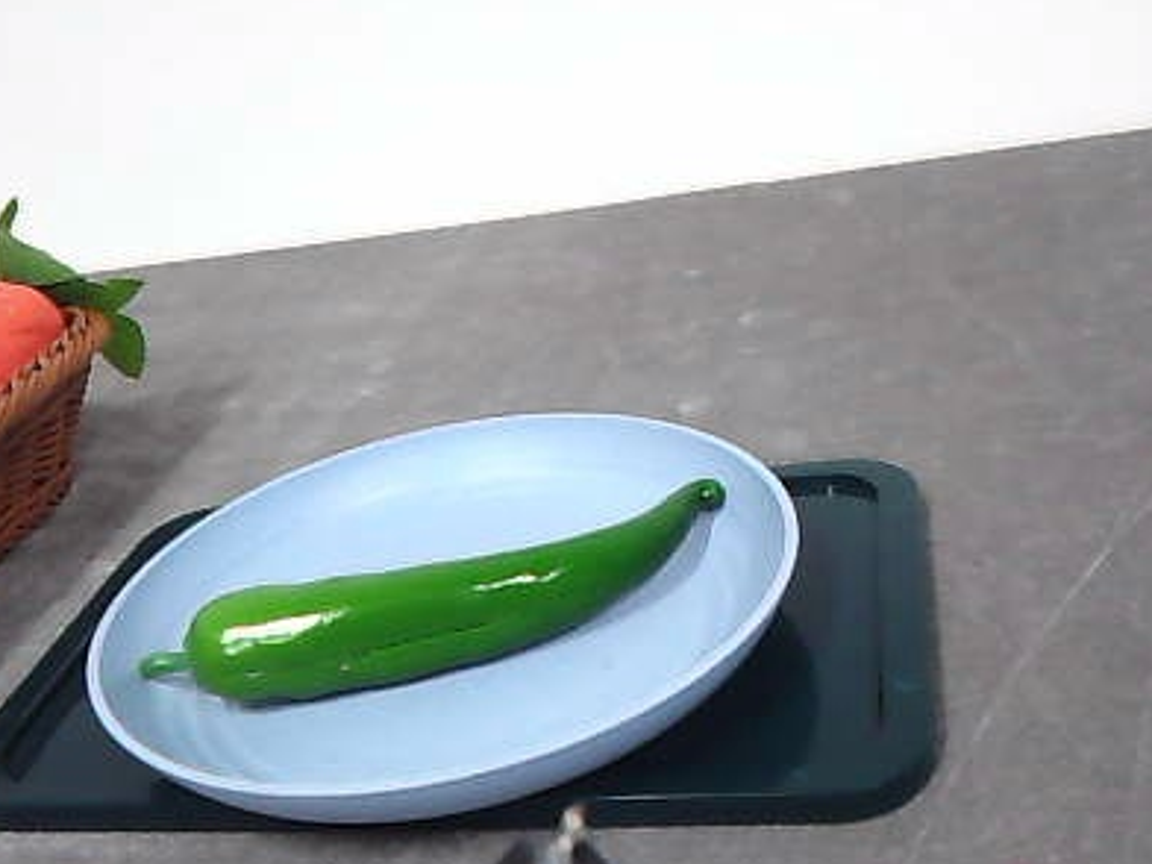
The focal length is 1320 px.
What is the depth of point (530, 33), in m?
0.692
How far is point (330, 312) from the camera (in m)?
0.673
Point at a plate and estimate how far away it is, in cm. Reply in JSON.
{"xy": [689, 624], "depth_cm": 36.8}
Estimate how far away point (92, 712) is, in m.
0.395
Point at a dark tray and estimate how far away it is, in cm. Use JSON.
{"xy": [865, 653], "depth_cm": 34.8}
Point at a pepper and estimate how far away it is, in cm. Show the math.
Pixel: (421, 609)
Edges: (151, 678), (671, 553)
Apparent size = sqrt((671 - 151)^2 + (678 - 553)^2) = 535 px
True size ≈ 15.2 cm
Depth = focal length * true size / apparent size = 1320 * 15.2 / 535 = 37.5 cm
